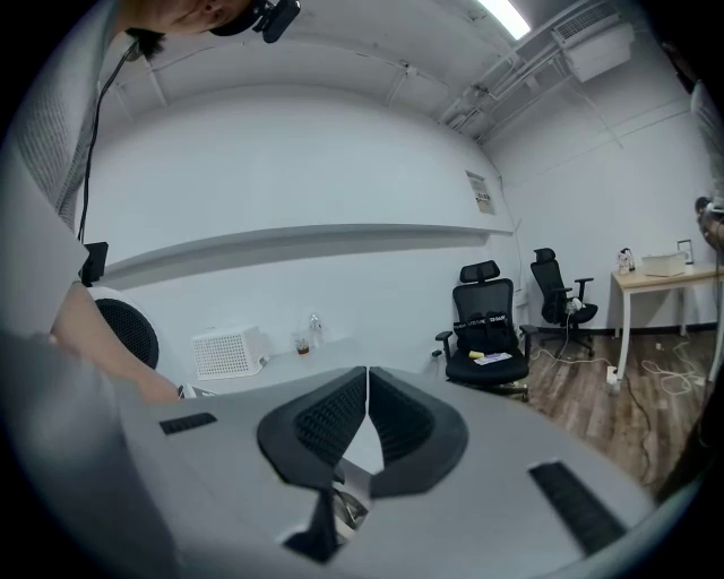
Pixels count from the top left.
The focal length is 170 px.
Question: does point 317,311 exceed 200 cm in distance from the camera
Yes or no?
Answer: no

Question: Which one is closer to the lens, point 337,195 or point 410,213, in this image?
Answer: point 337,195

Question: From the camera, how far is point 369,218? (in cm)
Answer: 108.6

Question: Find the depth of point 458,146. (in cm)
Answer: 171.0

Question: Which object lies further away from the lens, point 249,359 or point 345,342?
Answer: point 345,342

